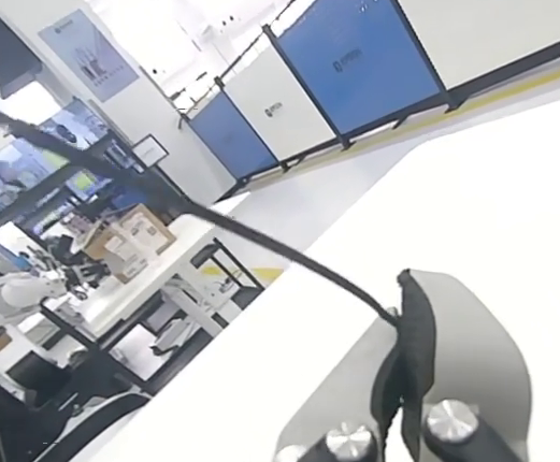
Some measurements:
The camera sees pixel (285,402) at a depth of 0.36 metres.
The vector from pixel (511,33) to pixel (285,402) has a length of 2.78 metres.
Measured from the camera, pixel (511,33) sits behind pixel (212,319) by 0.82 metres.
